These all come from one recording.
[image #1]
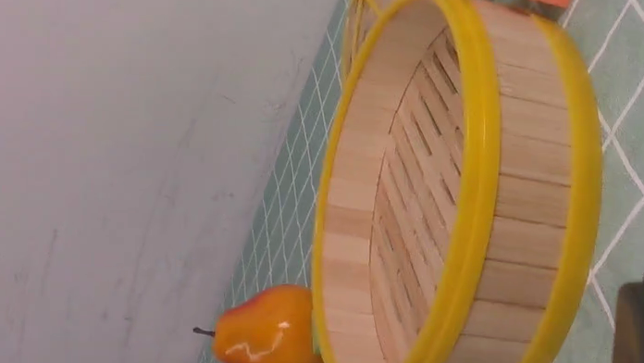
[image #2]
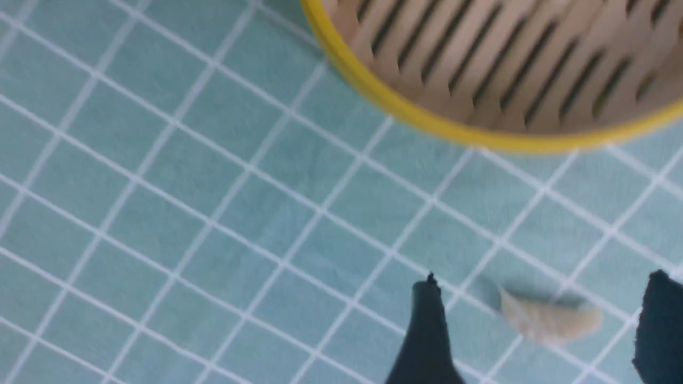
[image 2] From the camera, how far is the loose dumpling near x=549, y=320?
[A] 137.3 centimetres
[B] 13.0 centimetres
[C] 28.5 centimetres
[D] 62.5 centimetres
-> [C] 28.5 centimetres
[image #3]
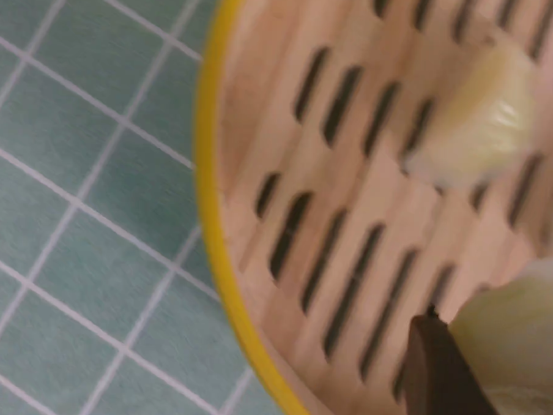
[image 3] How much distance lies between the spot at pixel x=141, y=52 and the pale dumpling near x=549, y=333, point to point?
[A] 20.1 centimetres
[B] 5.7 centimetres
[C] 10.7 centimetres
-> [A] 20.1 centimetres
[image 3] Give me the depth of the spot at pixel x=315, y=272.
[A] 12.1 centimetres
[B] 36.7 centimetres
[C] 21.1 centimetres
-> [C] 21.1 centimetres
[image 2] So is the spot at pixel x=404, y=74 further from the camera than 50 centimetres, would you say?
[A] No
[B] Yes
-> [A] No
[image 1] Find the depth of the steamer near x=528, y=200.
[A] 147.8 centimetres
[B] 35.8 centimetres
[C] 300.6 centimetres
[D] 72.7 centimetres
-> [B] 35.8 centimetres
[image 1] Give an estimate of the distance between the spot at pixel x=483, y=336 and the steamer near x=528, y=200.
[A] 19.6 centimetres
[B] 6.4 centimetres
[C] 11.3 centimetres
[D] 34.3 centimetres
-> [B] 6.4 centimetres
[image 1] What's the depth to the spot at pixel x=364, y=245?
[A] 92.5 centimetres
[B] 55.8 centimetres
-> [B] 55.8 centimetres
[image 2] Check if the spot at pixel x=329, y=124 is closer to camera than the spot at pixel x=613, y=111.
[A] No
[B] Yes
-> [A] No
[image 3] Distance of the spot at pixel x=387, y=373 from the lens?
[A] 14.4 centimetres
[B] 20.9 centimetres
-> [B] 20.9 centimetres
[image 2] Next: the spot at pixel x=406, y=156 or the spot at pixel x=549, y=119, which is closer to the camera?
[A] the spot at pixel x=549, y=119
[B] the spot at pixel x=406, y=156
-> [A] the spot at pixel x=549, y=119
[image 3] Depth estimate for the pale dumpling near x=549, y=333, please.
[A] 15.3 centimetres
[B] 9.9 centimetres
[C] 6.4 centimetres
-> [B] 9.9 centimetres
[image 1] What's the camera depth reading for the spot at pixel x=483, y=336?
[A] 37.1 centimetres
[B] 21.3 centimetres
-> [A] 37.1 centimetres
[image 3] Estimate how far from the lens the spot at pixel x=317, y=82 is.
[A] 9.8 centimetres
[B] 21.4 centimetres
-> [B] 21.4 centimetres
